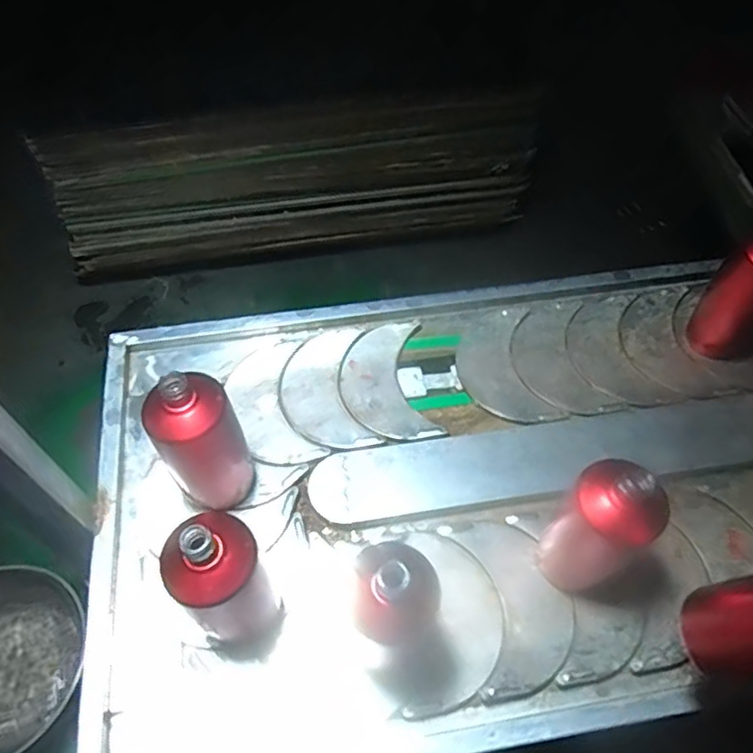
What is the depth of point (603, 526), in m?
0.558
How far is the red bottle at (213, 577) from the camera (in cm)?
56.4
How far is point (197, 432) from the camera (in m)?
0.628
